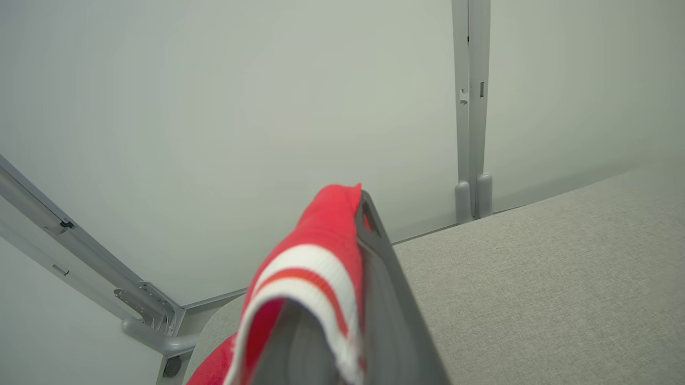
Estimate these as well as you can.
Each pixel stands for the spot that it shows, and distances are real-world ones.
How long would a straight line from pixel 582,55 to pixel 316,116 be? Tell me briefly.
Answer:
Roughly 61.0 centimetres in a straight line.
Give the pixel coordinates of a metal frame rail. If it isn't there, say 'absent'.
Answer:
144,316
